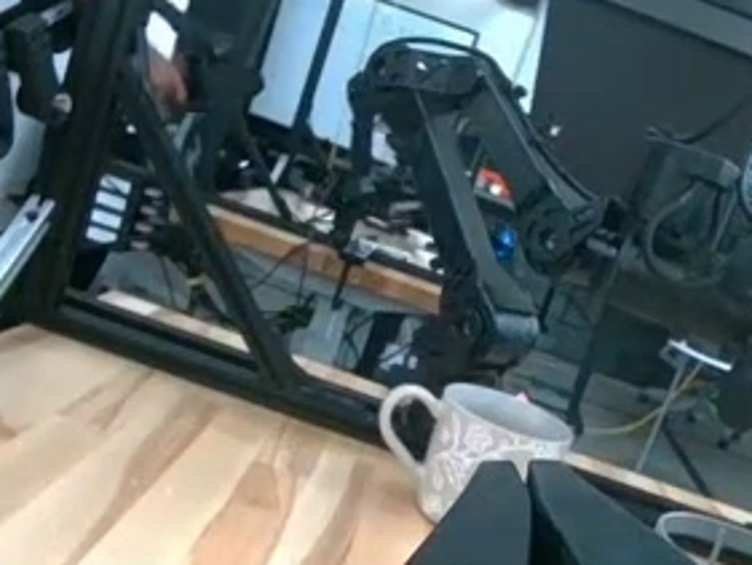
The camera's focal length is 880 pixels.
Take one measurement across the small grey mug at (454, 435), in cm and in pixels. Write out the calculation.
Real span ≈ 10.9 cm
Endpoints: (402, 462), (523, 400)
Span in pixels = √((523 − 402)² + (462 − 400)²) = 136 px
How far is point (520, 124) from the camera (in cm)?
73.8
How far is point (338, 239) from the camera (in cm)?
209.1
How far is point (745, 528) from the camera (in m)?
0.806
